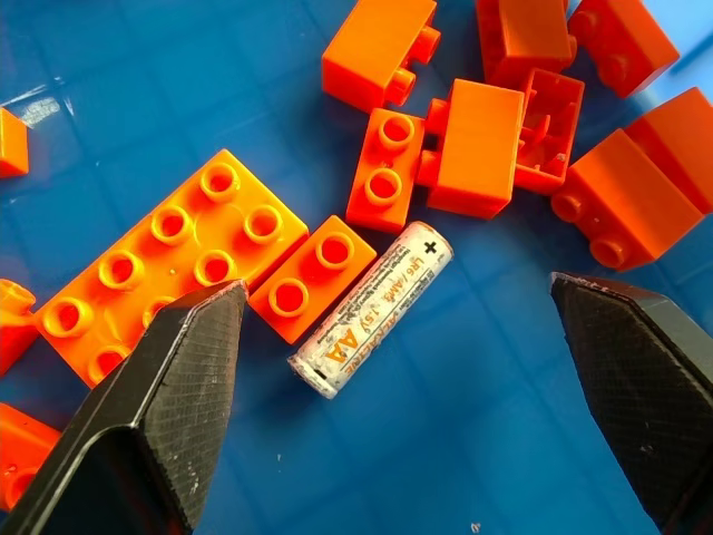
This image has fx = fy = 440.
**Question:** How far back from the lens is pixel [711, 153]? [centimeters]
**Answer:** 11.9 centimeters

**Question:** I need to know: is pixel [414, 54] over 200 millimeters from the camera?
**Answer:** nope

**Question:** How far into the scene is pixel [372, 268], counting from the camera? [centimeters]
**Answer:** 11.5 centimeters

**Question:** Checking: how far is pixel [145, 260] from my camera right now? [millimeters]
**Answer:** 111 millimeters

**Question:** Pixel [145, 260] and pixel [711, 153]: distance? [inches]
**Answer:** 6.0 inches

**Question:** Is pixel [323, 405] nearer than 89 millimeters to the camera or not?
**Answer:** nope

